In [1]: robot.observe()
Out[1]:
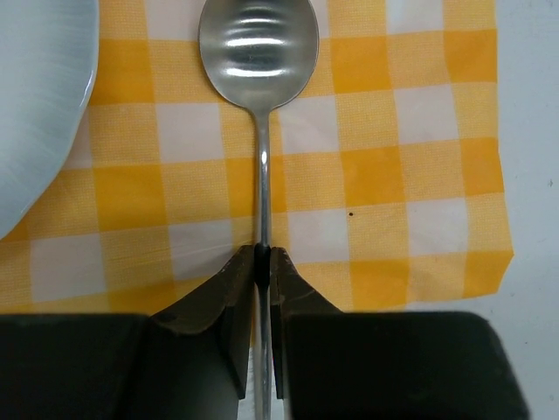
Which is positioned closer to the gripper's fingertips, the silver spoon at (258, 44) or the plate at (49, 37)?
silver spoon
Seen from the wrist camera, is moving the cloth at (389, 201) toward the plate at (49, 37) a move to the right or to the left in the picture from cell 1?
left
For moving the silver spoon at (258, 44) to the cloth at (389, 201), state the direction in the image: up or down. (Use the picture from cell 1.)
down
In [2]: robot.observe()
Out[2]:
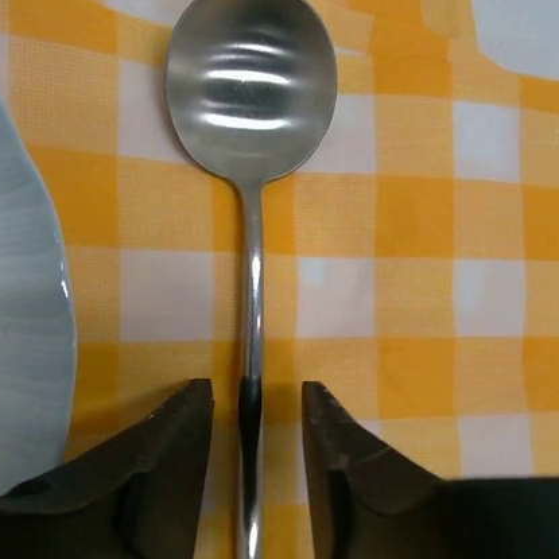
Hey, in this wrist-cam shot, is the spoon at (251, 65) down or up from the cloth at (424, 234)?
up
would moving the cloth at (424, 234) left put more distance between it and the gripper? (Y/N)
N
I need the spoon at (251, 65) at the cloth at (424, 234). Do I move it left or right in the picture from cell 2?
right
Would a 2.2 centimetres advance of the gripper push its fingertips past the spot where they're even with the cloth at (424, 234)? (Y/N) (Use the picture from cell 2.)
N
